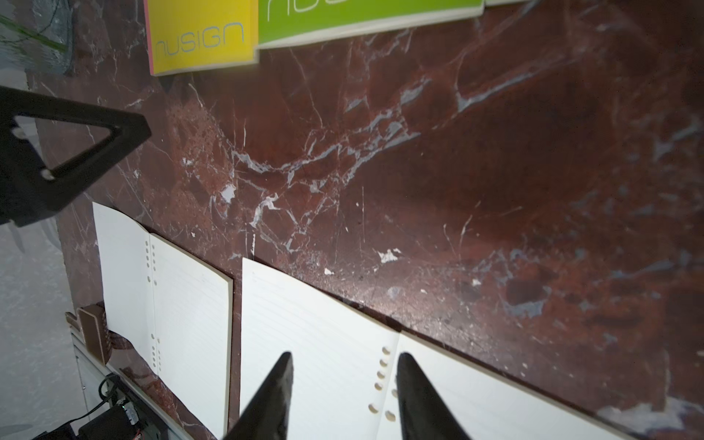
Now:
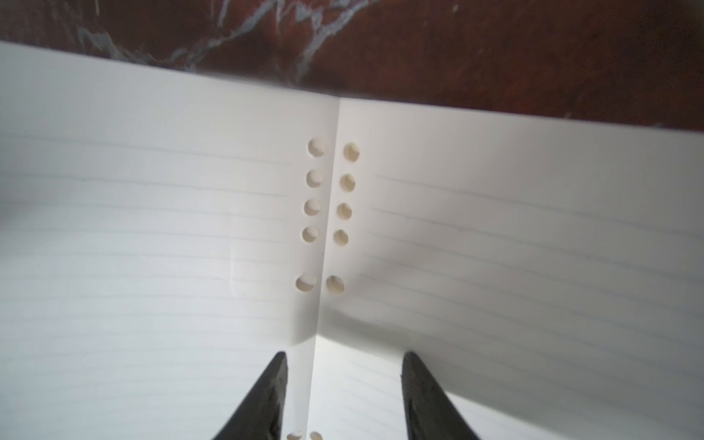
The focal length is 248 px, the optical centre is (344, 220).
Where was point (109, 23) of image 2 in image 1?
[253, 149]
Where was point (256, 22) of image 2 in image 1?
[331, 152]
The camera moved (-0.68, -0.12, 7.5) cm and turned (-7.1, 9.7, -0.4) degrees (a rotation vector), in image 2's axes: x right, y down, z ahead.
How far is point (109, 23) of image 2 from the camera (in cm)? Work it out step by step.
Same point in image 1: (253, 149)
Lens distortion: small, but non-square pixels can throw off triangulation
Depth by eye ~ 10.4 cm
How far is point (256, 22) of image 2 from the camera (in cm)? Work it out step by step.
Same point in image 1: (331, 152)
Lens distortion: small, but non-square pixels can throw off triangulation
Depth by eye ~ 8.4 cm
